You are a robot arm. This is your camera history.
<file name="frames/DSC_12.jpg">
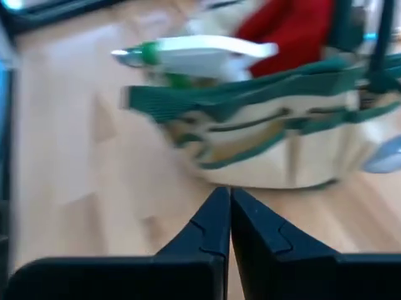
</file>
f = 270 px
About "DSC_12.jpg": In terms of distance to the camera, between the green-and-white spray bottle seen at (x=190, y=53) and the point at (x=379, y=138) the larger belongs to the point at (x=379, y=138).
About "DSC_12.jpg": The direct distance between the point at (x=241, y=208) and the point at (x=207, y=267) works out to 5.0 cm.
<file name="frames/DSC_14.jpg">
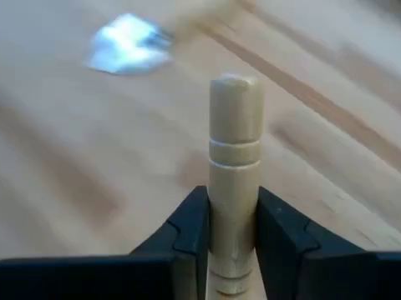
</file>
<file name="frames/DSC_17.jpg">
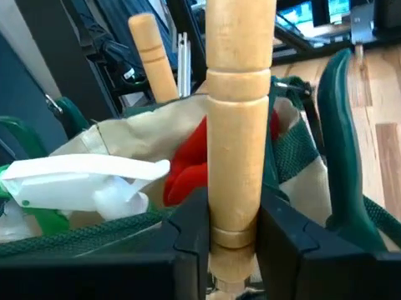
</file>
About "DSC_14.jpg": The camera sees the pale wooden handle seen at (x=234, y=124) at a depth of 8.2 cm.
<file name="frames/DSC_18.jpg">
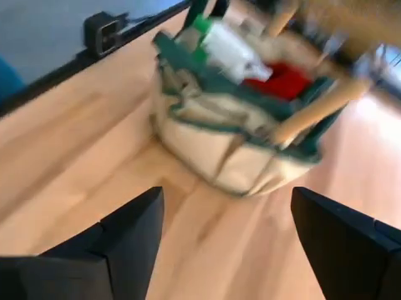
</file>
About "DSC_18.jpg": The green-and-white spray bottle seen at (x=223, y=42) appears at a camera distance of 25.9 cm.
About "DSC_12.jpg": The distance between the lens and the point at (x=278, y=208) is 27.6 cm.
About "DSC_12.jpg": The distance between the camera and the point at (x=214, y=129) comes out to 20.7 cm.
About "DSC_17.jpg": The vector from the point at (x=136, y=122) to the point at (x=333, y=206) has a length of 11.9 cm.
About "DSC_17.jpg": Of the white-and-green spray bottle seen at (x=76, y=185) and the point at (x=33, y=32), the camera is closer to the white-and-green spray bottle seen at (x=76, y=185).
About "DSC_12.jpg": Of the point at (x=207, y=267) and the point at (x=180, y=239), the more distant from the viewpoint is the point at (x=180, y=239).
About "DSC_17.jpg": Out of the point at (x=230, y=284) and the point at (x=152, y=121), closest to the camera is the point at (x=230, y=284).
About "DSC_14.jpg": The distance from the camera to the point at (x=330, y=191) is 23.7 cm.
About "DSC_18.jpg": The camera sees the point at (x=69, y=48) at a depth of 150.1 cm.
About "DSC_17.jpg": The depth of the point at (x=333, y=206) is 10.4 cm.
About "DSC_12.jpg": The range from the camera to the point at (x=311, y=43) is 21.0 cm.
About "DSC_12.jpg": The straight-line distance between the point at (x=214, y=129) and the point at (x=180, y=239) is 14.8 cm.
